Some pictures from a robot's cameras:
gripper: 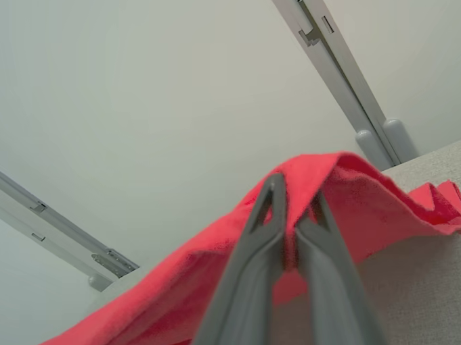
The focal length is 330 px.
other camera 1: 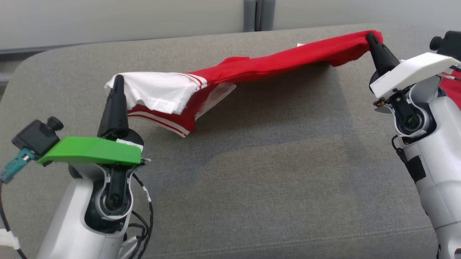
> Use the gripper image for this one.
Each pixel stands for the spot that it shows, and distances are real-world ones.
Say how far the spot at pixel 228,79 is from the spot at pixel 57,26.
approx. 39 cm
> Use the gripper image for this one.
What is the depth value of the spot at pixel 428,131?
approx. 67 cm
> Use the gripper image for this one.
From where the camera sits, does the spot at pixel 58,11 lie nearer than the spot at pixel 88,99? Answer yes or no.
yes
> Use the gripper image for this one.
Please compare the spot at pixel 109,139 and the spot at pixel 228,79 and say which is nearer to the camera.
the spot at pixel 228,79
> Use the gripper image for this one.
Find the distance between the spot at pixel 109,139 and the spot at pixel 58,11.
approx. 32 cm
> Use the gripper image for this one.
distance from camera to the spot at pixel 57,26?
approx. 75 cm
